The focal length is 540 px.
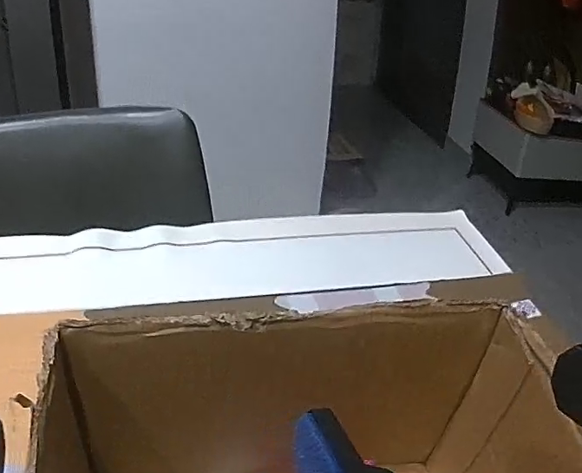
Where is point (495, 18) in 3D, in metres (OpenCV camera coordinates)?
(0.988, -0.980, 2.187)

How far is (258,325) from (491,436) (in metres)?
0.154

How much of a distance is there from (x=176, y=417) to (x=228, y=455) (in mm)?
49

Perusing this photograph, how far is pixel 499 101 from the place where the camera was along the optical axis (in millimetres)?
2259

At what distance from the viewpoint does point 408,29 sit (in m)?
3.051

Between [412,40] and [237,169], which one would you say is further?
[412,40]

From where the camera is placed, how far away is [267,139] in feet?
4.557

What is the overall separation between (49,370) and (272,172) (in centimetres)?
127.4

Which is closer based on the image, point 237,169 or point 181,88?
point 181,88

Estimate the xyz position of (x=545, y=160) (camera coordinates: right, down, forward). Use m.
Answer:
(1.126, -0.338, 2.130)

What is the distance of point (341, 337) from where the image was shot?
250 millimetres

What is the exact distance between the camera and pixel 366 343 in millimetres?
256

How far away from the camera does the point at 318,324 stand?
24.4cm

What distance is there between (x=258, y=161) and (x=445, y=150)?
167.9 cm

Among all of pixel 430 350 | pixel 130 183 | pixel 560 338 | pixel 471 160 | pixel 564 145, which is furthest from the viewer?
pixel 471 160

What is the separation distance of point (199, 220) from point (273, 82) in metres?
0.798

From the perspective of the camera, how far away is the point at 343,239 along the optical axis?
0.587m

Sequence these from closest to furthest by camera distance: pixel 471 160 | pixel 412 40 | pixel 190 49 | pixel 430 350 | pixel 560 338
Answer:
pixel 430 350 → pixel 560 338 → pixel 190 49 → pixel 471 160 → pixel 412 40

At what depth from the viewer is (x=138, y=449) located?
0.880 feet

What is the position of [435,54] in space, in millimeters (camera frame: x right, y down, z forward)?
(849, -1000, 2796)

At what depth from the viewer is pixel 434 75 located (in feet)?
9.320

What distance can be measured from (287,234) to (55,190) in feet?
0.861

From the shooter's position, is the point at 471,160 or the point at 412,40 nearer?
the point at 471,160
